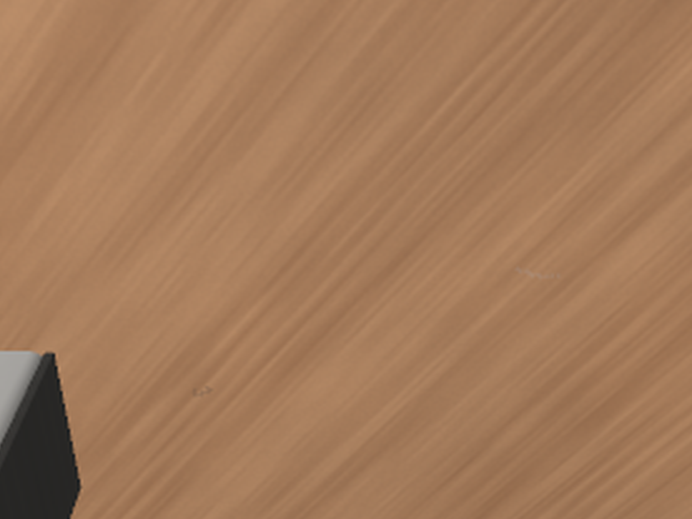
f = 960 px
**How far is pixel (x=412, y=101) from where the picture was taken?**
0.134 m

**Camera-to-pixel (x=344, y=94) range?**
0.134 m

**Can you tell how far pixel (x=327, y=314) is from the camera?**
0.152 m

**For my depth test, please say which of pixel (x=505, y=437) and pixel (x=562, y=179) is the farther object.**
pixel (x=505, y=437)

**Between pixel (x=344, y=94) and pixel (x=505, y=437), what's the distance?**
0.068 m

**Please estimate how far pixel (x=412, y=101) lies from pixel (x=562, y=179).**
0.025 m

